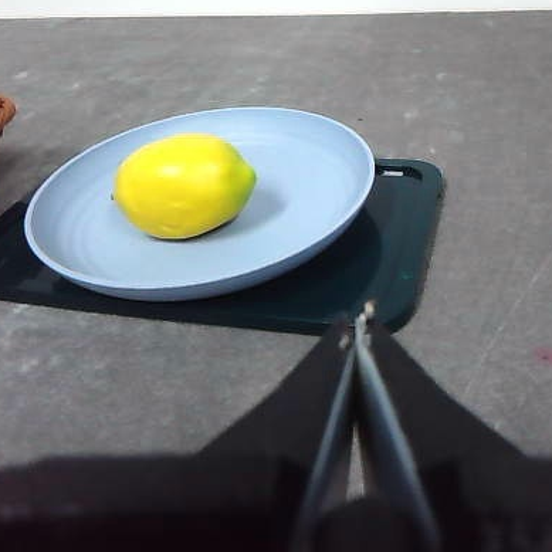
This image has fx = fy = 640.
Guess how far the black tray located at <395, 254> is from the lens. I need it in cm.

Approx. 34.7 cm

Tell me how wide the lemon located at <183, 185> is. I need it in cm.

Approx. 7.3 cm

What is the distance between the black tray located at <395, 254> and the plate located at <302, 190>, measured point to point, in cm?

Approx. 8.2 cm

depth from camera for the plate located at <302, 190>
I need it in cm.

Approx. 39.7 cm

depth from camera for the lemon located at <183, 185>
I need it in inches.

Approx. 13.3 in

